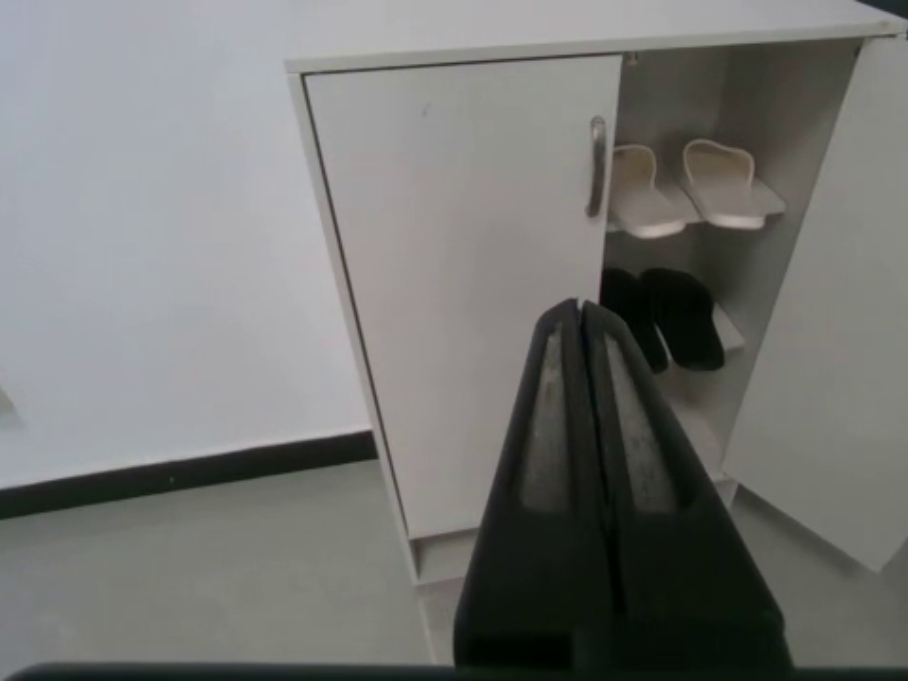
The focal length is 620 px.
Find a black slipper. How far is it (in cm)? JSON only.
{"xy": [680, 301], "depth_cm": 98.7}
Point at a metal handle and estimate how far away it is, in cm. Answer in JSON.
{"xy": [596, 122], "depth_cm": 57.9}
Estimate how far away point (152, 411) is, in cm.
107.5
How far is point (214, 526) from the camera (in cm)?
114.3
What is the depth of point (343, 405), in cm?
116.2
